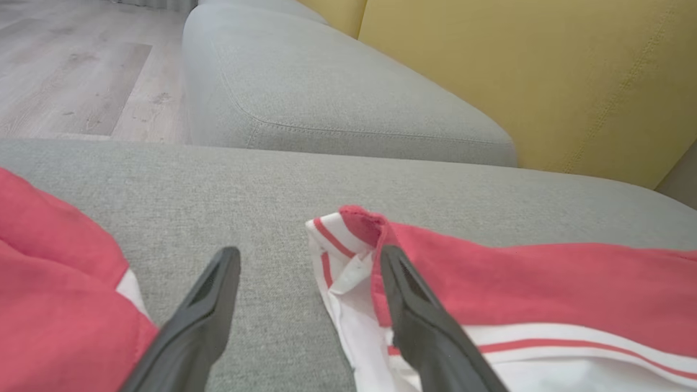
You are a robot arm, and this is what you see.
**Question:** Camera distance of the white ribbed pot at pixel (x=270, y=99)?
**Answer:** There isn't a white ribbed pot in this view.

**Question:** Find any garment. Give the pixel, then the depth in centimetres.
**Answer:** (x=567, y=292), 17.3 cm

